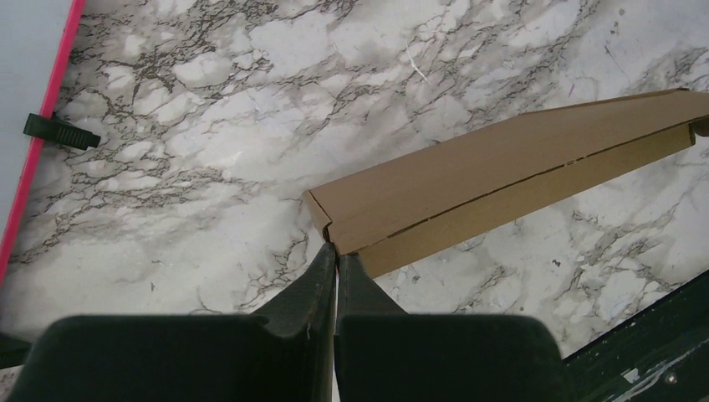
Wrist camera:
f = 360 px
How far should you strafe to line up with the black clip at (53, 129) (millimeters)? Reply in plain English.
Centering the tool tip on the black clip at (53, 129) calls for a sideways translation of 176 millimeters left.
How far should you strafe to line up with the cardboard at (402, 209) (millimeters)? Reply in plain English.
Centering the tool tip on the cardboard at (402, 209) calls for a sideways translation of 27 millimeters right.
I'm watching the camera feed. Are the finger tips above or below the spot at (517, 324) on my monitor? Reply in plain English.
The finger tips appear above the spot at (517, 324) in the picture.
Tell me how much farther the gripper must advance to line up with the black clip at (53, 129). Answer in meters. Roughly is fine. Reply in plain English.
For the fingertips to be even with the black clip at (53, 129), the arm must advance 0.09 meters.
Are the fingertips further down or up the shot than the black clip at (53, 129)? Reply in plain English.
In the shot, the fingertips appear further down.
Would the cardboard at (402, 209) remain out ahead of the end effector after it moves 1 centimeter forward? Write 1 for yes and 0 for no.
1
